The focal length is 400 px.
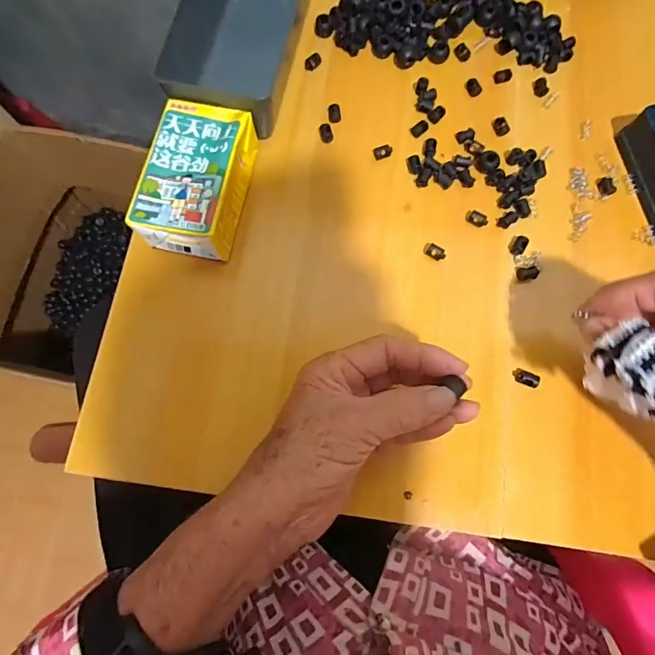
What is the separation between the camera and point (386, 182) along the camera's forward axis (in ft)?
1.085

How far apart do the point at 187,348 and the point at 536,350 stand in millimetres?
256

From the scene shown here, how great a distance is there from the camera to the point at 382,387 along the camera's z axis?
0.254 m

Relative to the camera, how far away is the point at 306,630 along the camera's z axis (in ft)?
0.825

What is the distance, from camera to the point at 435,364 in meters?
0.224

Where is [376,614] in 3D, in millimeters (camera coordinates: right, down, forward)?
(30, 176, 247)

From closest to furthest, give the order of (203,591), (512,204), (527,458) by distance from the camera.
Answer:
(203,591)
(527,458)
(512,204)

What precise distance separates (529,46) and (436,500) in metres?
0.392

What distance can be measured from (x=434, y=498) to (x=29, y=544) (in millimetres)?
797

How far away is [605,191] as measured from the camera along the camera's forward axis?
330mm

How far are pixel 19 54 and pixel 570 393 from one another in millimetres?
1025

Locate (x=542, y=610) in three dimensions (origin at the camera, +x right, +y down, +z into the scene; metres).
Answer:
(0.150, 0.197, 0.281)

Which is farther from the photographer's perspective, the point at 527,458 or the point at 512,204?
the point at 512,204

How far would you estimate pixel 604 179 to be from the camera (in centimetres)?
32.9

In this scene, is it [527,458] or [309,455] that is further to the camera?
[527,458]

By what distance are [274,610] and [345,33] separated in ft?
1.528

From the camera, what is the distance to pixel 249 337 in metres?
0.296

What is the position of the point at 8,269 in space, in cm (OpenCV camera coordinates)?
(-53.1, -9.7, 67.0)

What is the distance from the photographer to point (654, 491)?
0.900 feet

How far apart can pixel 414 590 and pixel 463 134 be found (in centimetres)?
34.7

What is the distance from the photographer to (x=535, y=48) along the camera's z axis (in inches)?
14.12

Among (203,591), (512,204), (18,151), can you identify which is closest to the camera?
(203,591)

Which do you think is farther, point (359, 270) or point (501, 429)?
point (359, 270)
